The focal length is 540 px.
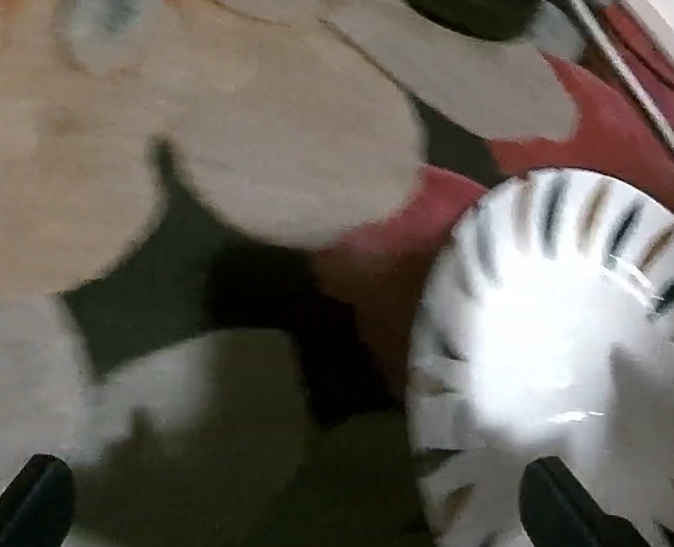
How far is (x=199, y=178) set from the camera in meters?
0.193

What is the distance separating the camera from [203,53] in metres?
0.215

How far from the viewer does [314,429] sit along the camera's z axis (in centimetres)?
17.3

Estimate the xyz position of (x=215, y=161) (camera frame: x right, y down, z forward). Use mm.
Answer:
(-46, -43, 198)

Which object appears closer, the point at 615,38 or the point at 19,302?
the point at 19,302

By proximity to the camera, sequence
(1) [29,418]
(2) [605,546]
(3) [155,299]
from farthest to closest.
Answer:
1. (3) [155,299]
2. (1) [29,418]
3. (2) [605,546]

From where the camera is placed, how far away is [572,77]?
0.923 ft

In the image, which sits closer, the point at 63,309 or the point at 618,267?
the point at 63,309

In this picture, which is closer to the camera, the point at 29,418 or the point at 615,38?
the point at 29,418

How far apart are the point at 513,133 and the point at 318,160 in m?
0.104

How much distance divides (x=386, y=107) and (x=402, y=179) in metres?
0.037

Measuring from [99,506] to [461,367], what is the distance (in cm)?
13.1

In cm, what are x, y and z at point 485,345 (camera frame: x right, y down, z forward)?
(5.6, 2.6, 19.3)

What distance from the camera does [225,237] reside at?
7.39 inches

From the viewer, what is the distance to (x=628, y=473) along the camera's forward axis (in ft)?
0.643

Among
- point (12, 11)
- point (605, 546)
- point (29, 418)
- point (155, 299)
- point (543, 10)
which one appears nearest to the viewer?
point (605, 546)

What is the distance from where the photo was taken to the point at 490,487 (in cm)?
17.5

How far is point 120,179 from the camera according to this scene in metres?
0.184

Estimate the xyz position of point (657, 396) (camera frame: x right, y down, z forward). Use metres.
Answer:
(0.151, 0.054, 0.213)

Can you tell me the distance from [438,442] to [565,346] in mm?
80

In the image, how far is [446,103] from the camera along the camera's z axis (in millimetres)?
241

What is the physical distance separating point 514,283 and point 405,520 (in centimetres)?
10.0

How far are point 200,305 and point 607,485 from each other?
0.179 m
